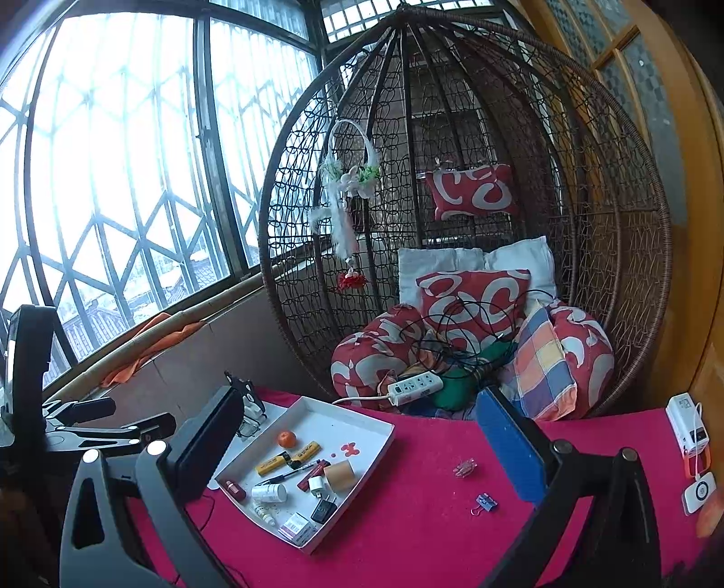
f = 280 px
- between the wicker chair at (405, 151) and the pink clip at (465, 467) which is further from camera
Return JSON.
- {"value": "wicker chair"}
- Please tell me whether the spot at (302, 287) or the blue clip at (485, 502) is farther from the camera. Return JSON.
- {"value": "spot at (302, 287)"}
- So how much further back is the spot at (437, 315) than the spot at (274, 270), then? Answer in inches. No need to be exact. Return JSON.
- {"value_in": 5}
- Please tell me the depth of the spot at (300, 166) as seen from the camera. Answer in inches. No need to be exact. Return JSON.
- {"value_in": 28}
